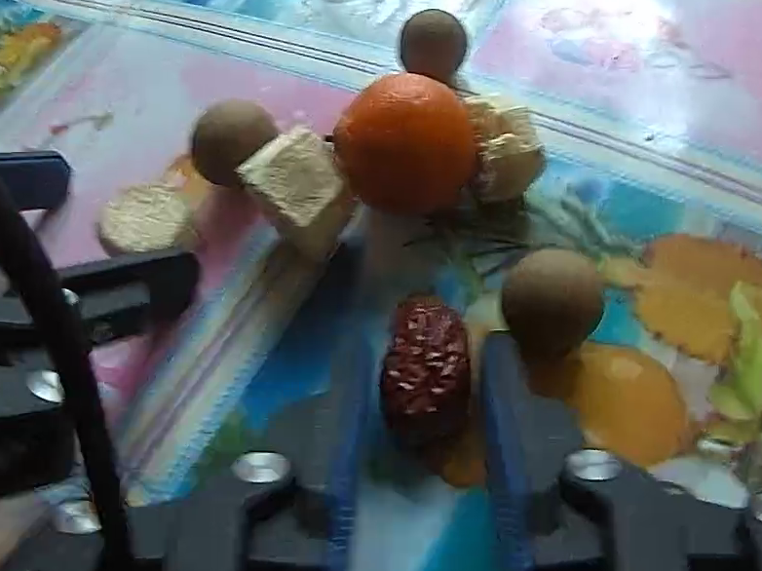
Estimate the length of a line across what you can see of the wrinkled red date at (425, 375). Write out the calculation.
Physical span ≈ 3.6 cm
Edges: (424, 295), (427, 462)
Apparent span = √((427 − 424)² + (462 − 295)²) = 167 px
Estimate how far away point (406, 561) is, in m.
0.105
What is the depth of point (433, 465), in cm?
11.7
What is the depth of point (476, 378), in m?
0.127
